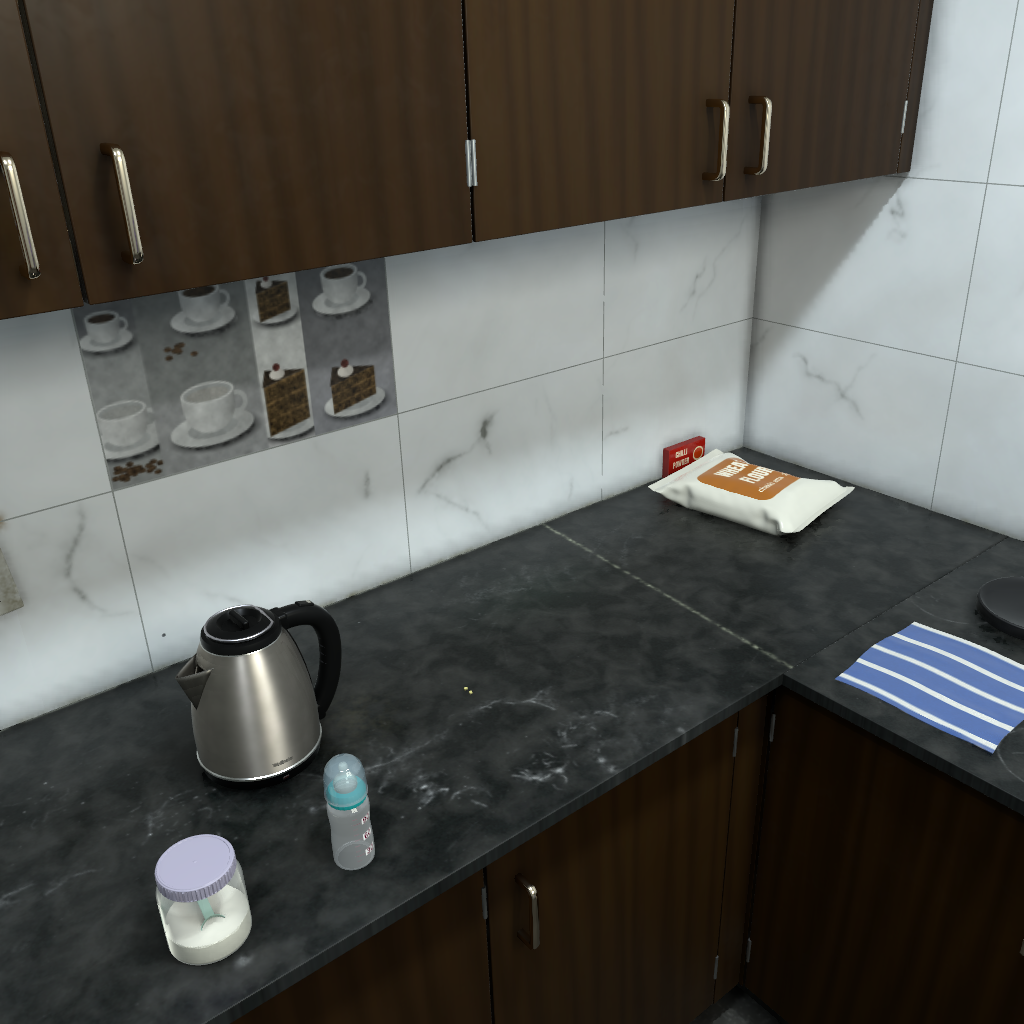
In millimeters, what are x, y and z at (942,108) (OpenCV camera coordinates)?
(714, -669, 1594)

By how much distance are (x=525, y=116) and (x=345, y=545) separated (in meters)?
0.727

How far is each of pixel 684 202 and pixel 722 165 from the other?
6.9cm

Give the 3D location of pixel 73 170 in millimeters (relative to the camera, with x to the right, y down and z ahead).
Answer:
(-390, -304, 855)

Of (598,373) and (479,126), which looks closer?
(479,126)

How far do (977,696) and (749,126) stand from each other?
2.808ft

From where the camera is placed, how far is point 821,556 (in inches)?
65.73

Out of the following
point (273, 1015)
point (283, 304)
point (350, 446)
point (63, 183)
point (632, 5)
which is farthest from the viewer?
point (350, 446)

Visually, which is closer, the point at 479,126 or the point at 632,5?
the point at 479,126

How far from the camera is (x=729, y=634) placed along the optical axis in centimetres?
145.5

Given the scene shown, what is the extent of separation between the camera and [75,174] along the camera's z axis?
857 millimetres

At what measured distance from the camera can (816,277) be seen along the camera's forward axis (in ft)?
6.147

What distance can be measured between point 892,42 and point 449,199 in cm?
88.1

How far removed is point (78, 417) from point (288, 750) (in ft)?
1.648

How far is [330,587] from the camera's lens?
156.2 centimetres

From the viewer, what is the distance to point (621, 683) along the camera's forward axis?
134.9 centimetres

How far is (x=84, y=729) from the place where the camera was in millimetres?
1291

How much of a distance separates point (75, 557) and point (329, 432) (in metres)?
0.399

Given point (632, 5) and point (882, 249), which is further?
point (882, 249)

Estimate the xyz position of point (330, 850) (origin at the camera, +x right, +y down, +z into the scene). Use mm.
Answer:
(-204, 380, 1079)

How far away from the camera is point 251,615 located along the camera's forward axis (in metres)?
1.172

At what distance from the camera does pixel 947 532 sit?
1.737 m

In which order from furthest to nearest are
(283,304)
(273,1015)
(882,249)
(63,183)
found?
(882,249), (283,304), (273,1015), (63,183)
